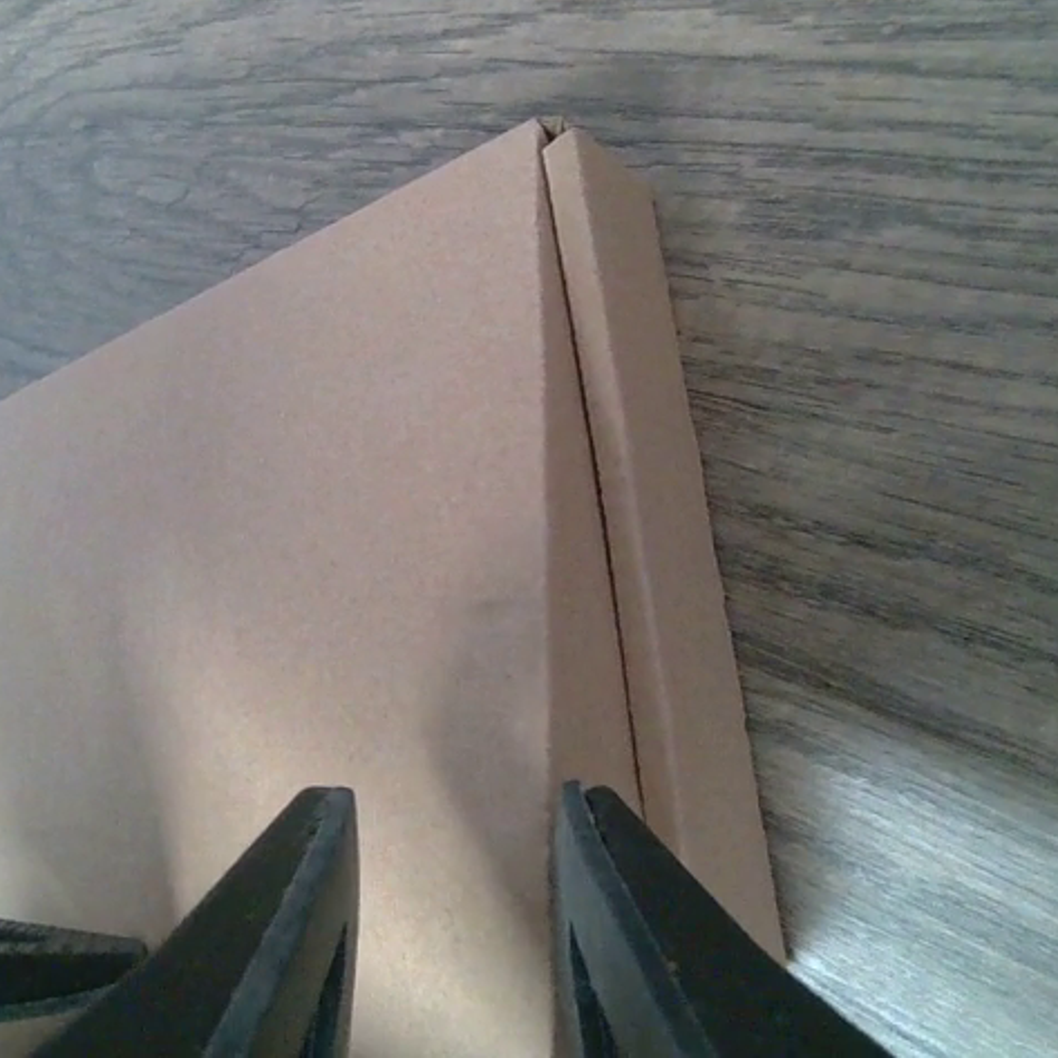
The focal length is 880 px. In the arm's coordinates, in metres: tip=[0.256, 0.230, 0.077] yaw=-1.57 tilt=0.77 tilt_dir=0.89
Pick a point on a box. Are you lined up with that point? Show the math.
Box: pixel (359, 526)
Spot straight below the gripper: (510, 811)
Error right in the image ≈ -0.031 m
Error up in the image ≈ 0.034 m
Image right, in the arm's axes = (cos(yaw), sin(yaw)) = (cos(-1.57), sin(-1.57)) = (0.001, -1.000)
Image up, in the arm's axes = (-sin(yaw), cos(yaw)) = (1.000, 0.001)
Move = error right × image right + error up × image up = -0.031 × (0.001, -1.000) + 0.034 × (1.000, 0.001) = (0.034, 0.031) m
Goal = tip + move = (0.256, 0.230) + (0.034, 0.031) = (0.290, 0.261) m
Distance to move = √(0.034² + 0.031²) = 0.046 m
Lined up (within 0.02 m)? 0.046 ≥ 0.02, so no
